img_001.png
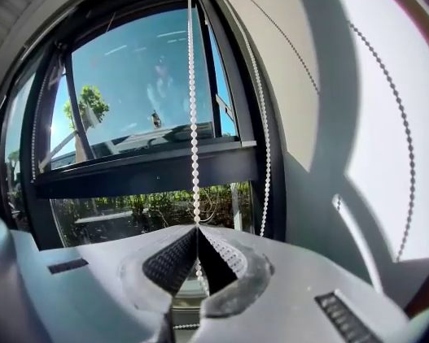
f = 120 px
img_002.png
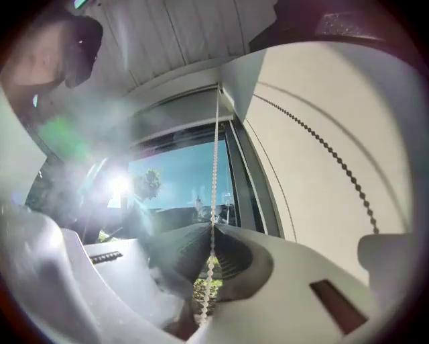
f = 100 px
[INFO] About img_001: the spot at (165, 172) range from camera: 0.249 meters
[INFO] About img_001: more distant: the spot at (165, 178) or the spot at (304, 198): the spot at (165, 178)
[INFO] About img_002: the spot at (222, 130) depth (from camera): 0.497 meters
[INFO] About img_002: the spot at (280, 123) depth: 0.132 meters
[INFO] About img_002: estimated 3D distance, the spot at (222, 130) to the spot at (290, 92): 0.428 meters
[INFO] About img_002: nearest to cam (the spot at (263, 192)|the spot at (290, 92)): the spot at (290, 92)
